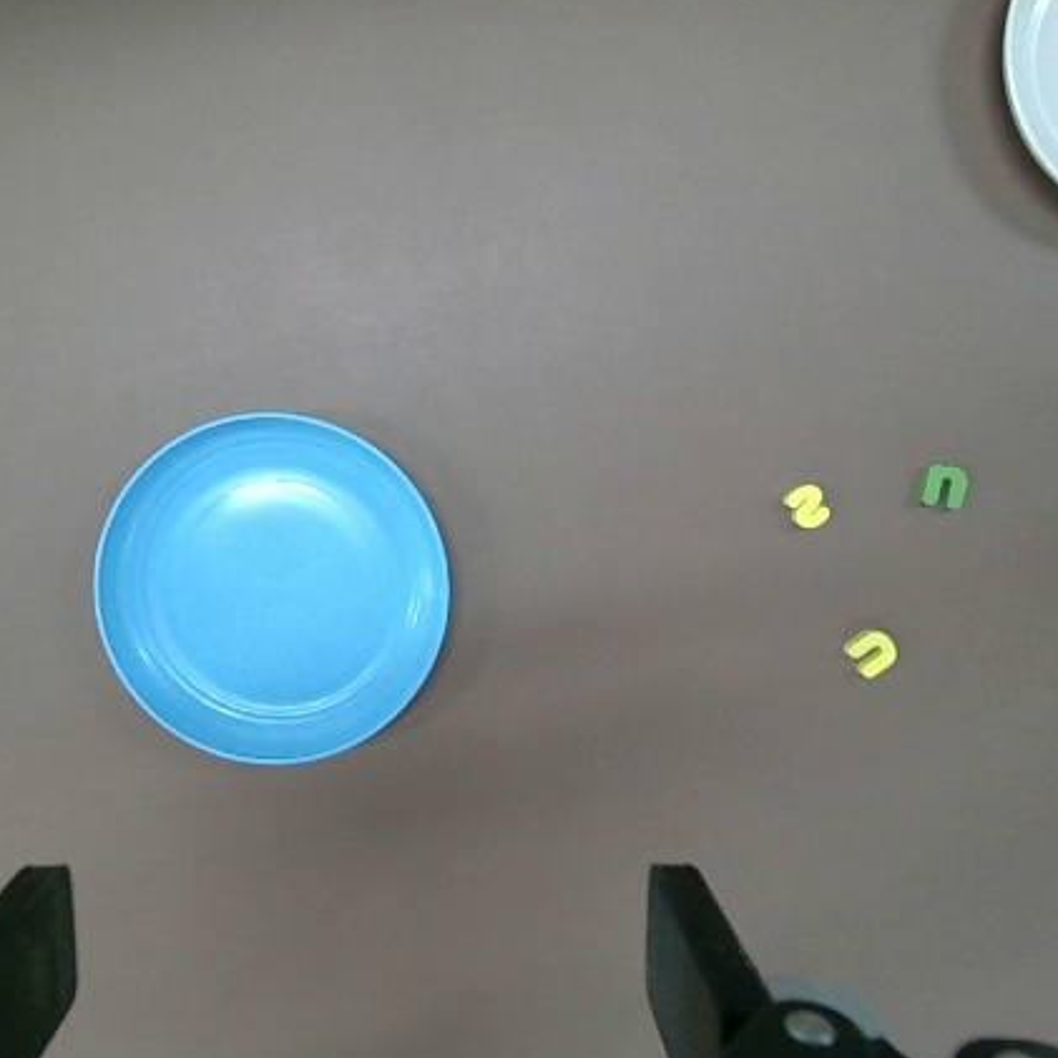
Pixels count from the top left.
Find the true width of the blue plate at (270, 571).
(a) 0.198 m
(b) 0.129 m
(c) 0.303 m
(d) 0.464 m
a
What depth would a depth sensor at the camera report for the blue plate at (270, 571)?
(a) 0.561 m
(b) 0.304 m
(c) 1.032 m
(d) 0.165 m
a
